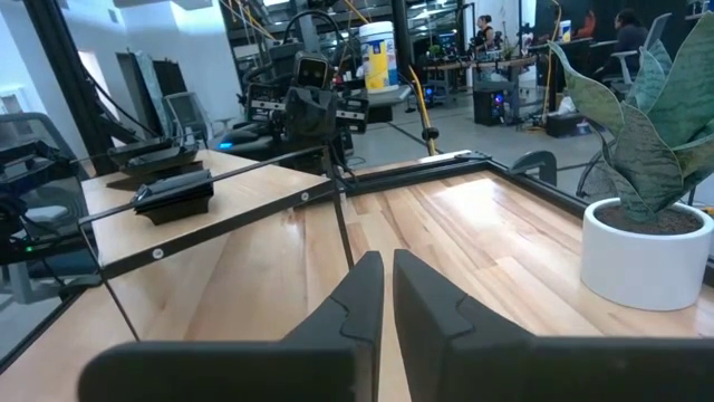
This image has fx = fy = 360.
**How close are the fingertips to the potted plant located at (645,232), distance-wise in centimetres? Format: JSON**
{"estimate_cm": 32.7}

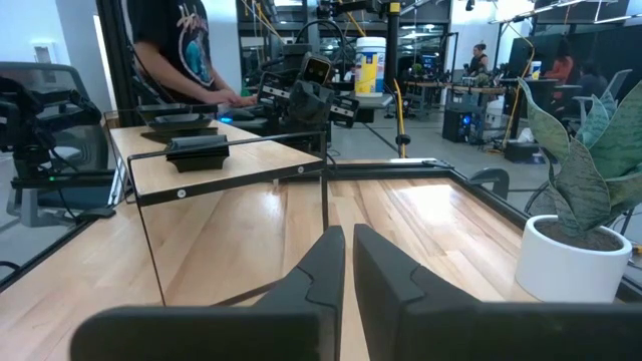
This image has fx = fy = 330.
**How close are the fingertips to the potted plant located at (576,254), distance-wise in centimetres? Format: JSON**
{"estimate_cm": 34.2}

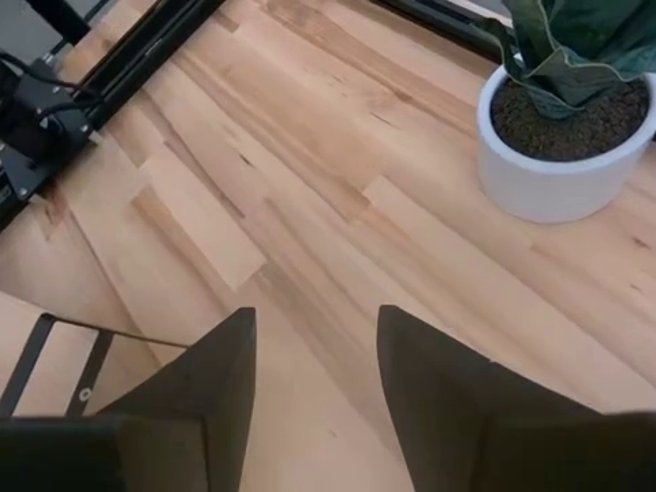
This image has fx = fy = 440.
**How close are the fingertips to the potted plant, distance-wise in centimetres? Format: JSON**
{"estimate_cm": 20.7}

